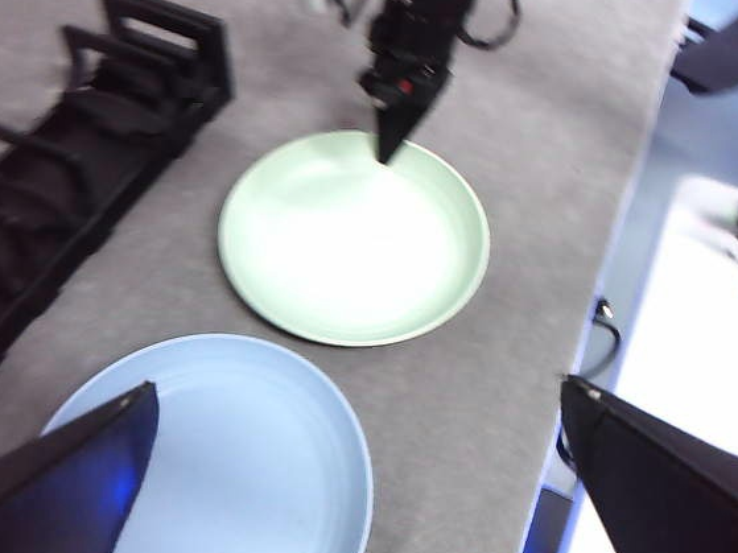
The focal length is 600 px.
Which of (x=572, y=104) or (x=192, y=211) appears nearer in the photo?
(x=192, y=211)

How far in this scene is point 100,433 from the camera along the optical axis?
104mm

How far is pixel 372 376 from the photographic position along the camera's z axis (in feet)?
1.354

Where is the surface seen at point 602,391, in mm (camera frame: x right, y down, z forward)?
(47, 23, 121)

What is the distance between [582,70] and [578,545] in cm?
45.2

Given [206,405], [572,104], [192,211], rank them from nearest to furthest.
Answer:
[206,405] → [192,211] → [572,104]

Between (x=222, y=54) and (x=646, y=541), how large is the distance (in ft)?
1.644

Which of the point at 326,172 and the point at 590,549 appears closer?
the point at 590,549

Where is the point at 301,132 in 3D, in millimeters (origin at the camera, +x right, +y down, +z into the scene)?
(-60, -129, 537)

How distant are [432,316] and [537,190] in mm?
163

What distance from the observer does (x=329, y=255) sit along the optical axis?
0.463 meters

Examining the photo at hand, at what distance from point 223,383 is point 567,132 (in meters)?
0.382

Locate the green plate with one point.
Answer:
(351, 243)

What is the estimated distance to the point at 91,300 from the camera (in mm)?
431

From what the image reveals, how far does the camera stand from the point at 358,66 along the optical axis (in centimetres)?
59.1

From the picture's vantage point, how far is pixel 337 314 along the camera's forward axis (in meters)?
0.435

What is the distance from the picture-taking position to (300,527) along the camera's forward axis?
353mm

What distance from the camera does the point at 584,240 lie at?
19.32 inches

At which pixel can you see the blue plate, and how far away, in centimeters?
(239,462), 37.1 centimeters

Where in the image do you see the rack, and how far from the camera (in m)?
(49, 198), 0.447 m
